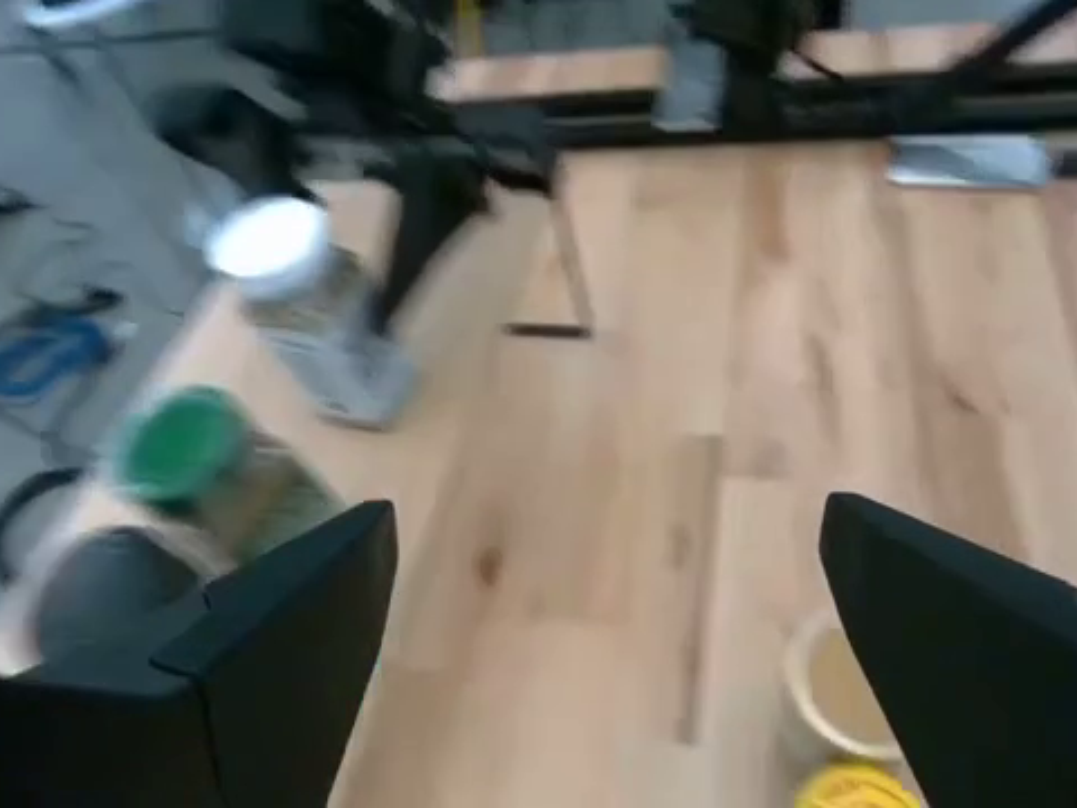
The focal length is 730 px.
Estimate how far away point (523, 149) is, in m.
0.30
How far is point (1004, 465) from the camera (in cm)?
44.3
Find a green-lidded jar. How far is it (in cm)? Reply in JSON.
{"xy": [207, 470], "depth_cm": 22.9}
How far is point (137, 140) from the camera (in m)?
2.56
